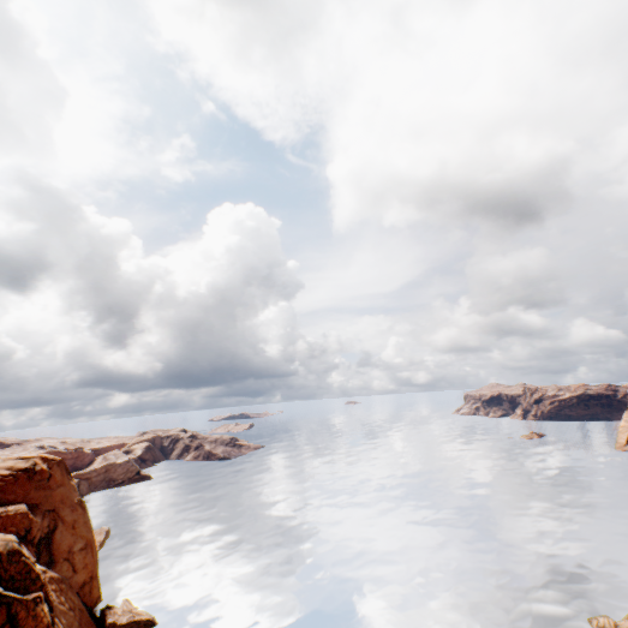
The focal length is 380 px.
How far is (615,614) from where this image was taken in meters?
36.2

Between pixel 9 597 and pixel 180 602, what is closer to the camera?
pixel 9 597

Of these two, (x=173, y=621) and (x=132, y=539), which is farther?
(x=132, y=539)

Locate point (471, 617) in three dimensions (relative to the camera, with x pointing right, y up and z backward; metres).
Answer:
(16.71, -32.33, -38.02)

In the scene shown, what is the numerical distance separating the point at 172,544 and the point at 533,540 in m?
58.6

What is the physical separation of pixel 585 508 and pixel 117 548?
82.3 meters

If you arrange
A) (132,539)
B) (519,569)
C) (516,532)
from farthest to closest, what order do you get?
(132,539)
(516,532)
(519,569)

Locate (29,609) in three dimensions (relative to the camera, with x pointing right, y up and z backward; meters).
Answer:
(-20.80, -21.92, -27.88)

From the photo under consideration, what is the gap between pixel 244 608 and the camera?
44.1 m

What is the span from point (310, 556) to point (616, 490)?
203 feet

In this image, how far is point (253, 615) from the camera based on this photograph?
42.4 metres

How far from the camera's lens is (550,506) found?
66.3 meters

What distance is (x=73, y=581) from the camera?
1762 inches

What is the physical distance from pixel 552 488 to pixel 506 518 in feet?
69.0

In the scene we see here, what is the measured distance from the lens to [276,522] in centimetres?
7090

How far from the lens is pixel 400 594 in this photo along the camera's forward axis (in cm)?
4349

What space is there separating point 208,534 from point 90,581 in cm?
2354

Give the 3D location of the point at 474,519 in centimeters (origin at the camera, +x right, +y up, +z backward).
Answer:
(2817, -3616, -6362)

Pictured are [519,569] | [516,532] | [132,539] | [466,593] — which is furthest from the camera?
[132,539]

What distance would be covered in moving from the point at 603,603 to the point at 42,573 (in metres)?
57.5

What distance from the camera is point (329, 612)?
4137cm

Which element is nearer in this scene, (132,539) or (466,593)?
(466,593)

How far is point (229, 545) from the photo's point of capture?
62.5 m
